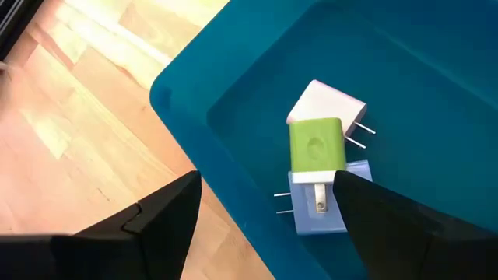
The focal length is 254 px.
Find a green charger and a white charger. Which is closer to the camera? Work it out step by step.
Green charger: at (316, 146), depth ≈ 16.0 cm
White charger: at (327, 105), depth ≈ 18.4 cm
Depths: 16.0 < 18.4
Closer: green charger
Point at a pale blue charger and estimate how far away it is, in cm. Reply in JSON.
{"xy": [307, 221], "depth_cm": 17.7}
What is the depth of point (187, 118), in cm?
22.7
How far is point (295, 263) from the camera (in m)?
0.173
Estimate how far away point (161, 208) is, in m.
0.070
